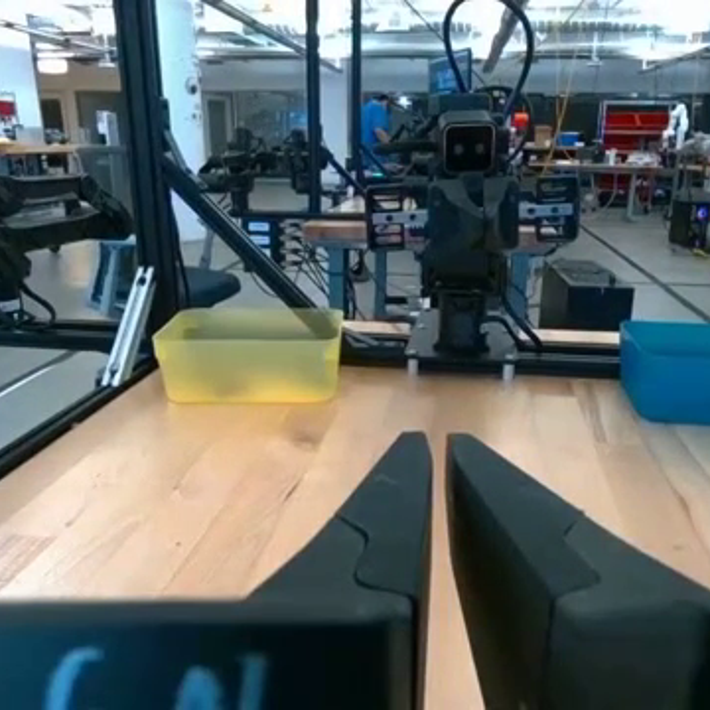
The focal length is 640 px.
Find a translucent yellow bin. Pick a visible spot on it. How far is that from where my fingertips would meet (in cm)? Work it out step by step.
Where the fingertips would meet: pixel (448, 460), depth: about 10.9 cm
Translucent yellow bin: pixel (241, 355), depth: about 62.6 cm
Forward = object depth - fingertip depth = 62.6 - 10.9 = 51.7 cm
Right of the fingertips: about -15.3 cm
Down from the fingertips: about -1.4 cm
Straight-line distance = sqrt(forward^2 + right^2 + down^2) = sqrt(51.7^2 + (-15.3)^2 + (-1.4)^2) = 53.9 cm
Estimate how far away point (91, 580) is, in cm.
38.4
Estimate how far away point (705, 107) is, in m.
4.824
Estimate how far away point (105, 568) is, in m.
0.394
